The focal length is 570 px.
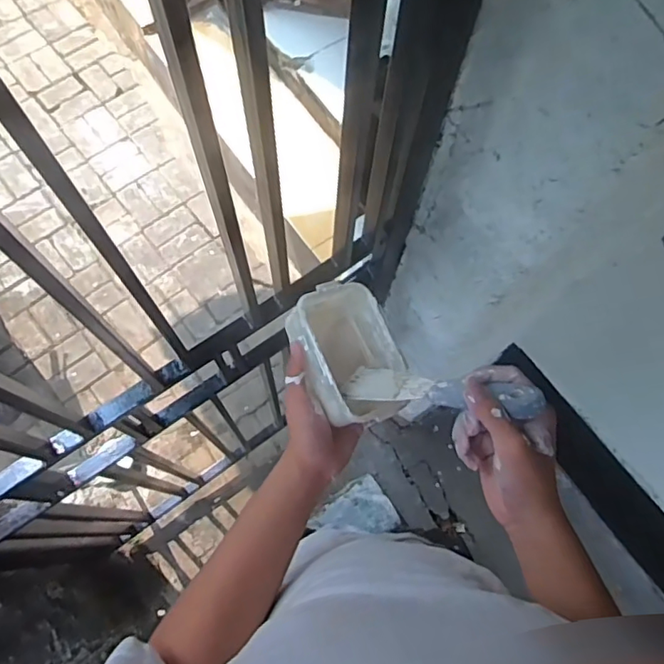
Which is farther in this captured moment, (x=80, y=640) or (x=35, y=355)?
(x=35, y=355)

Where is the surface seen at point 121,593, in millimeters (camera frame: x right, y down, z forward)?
(-636, 789, 1708)

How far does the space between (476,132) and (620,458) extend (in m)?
1.251

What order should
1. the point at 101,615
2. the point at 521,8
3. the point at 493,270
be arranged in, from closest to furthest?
the point at 521,8 < the point at 493,270 < the point at 101,615

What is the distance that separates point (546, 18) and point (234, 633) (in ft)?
2.155

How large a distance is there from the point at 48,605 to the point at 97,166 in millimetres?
1775

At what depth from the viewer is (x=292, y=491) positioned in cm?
53.5

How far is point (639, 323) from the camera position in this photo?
4.352 feet

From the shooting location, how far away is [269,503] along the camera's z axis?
524mm

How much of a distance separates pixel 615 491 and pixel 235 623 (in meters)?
1.586

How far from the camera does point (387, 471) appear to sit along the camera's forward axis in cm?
201.7

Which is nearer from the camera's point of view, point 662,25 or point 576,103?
point 662,25

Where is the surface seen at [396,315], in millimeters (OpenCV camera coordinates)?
(167, -41, 1461)

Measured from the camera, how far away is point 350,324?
621 mm

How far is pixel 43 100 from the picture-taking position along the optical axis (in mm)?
2476

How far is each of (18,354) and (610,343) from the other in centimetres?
199.5

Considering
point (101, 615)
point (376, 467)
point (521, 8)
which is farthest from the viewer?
point (376, 467)

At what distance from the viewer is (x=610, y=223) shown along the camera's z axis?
3.816 feet

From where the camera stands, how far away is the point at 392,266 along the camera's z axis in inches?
47.97

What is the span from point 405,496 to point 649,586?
32.21 inches

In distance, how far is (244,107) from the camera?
2708 mm

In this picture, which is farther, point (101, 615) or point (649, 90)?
point (101, 615)

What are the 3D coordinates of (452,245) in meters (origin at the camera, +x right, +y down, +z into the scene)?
(0.212, -0.153, 0.999)
